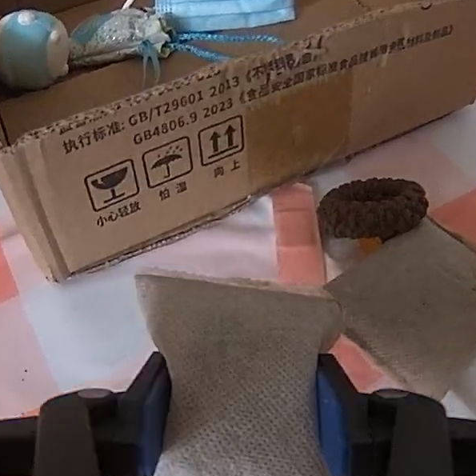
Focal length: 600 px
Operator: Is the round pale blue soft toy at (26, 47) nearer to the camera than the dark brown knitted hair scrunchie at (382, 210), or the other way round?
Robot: dark brown knitted hair scrunchie
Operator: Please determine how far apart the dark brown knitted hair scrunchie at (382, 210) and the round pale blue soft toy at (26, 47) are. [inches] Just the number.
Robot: 8.1
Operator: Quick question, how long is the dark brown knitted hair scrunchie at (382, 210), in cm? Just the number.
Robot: 4.8
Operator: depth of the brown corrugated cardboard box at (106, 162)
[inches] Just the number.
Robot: 8.7
